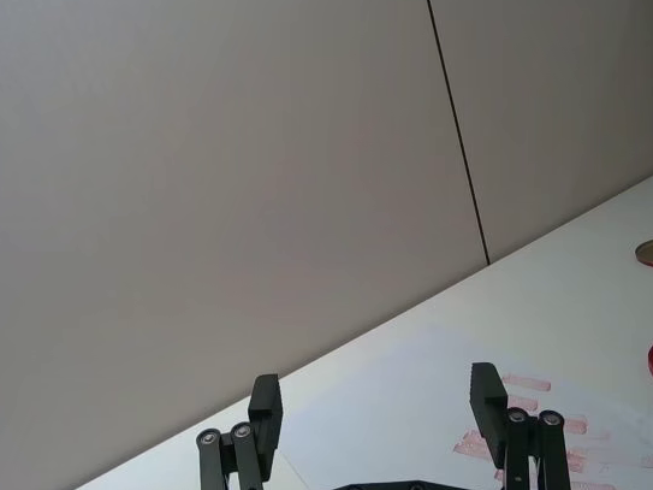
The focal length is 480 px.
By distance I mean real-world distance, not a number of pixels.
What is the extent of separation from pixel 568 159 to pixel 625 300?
25.9 cm

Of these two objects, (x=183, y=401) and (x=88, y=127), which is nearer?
(x=88, y=127)

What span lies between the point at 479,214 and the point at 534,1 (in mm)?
279

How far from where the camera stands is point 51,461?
43.7 centimetres

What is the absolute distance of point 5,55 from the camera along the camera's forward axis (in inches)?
14.60

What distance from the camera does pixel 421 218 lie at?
21.90 inches

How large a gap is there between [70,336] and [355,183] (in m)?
0.306

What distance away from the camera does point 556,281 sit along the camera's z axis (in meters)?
0.522

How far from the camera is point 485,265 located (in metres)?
0.609

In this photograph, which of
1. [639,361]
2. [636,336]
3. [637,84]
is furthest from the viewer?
[637,84]

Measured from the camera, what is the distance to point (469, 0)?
532 mm

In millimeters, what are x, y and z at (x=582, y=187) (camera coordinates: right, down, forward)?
(372, -84, 664)

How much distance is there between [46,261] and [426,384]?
0.344 m

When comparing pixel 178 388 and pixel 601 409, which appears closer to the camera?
pixel 601 409

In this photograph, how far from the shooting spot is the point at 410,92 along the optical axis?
52.0 centimetres

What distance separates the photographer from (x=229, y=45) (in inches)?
17.13

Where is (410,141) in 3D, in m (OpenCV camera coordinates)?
(0.096, -0.118, 0.532)

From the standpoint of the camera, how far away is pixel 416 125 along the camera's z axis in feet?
1.744

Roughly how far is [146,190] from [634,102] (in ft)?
2.282

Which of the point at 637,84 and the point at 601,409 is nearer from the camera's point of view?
the point at 601,409

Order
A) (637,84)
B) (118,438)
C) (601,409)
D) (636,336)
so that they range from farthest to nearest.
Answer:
(637,84) → (118,438) → (636,336) → (601,409)

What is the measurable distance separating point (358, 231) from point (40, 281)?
303 millimetres

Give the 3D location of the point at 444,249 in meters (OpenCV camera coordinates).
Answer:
(0.145, 0.006, 0.577)
